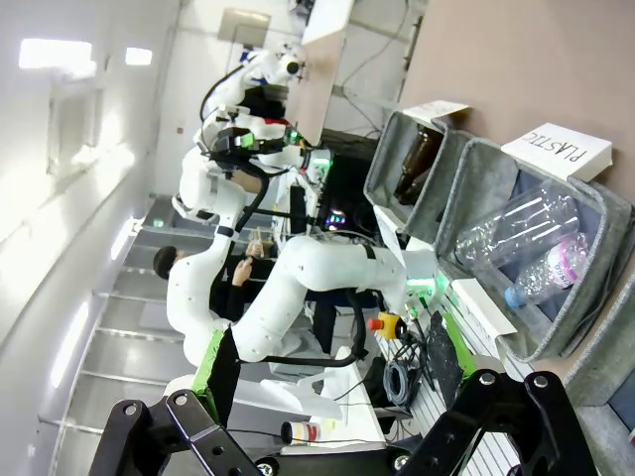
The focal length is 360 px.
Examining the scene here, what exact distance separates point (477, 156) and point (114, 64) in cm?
344.4

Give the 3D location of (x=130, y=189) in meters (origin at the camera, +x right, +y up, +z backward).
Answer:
(-2.363, 0.693, -4.134)

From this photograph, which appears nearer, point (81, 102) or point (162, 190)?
point (81, 102)

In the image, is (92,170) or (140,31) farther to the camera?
(140,31)

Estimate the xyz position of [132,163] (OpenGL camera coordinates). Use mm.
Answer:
(-2251, 993, -3946)

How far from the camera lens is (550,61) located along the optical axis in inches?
17.40

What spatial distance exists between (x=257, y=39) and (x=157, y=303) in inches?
152.40

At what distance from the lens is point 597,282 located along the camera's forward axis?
1.034 feet

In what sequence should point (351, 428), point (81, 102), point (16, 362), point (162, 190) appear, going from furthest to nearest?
point (162, 190)
point (81, 102)
point (16, 362)
point (351, 428)

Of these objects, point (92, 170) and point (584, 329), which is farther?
point (92, 170)

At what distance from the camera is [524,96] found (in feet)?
1.66

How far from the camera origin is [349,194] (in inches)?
78.08

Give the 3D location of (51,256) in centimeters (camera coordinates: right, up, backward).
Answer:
(-194.7, -8.5, -214.6)

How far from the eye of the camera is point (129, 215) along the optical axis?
4251mm

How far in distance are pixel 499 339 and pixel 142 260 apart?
446.0 centimetres

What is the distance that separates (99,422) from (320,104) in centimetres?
280.6

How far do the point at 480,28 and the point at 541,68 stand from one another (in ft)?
0.72

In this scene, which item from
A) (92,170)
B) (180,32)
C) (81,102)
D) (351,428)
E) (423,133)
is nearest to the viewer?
(423,133)

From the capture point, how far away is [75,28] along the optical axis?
1796mm

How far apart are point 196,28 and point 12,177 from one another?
3.96 meters

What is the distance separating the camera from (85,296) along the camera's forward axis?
2.95m

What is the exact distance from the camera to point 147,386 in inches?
108.35

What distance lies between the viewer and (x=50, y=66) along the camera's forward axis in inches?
64.71
